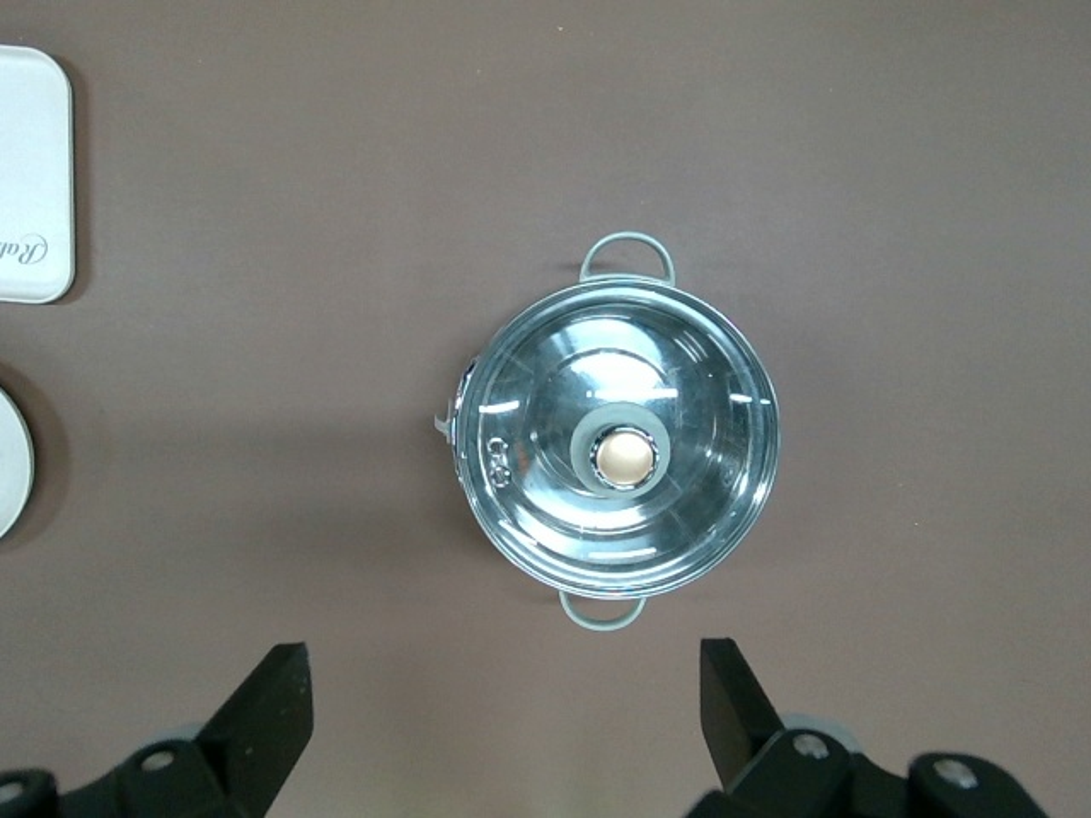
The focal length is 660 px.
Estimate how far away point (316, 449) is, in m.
0.625
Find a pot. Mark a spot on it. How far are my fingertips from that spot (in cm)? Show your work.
Where the fingertips would meet: pixel (506, 651), depth: about 16.4 cm
Pot: pixel (617, 440), depth: about 43.9 cm
Forward = object depth - fingertip depth = 43.9 - 16.4 = 27.5 cm
Right of the fingertips: about 5.6 cm
Down from the fingertips: about -4.1 cm
Total distance = sqrt(forward^2 + right^2 + down^2) = sqrt(27.5^2 + 5.6^2 + (-4.1)^2) = 28.4 cm
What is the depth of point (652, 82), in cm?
58.4
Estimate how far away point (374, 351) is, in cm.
61.3
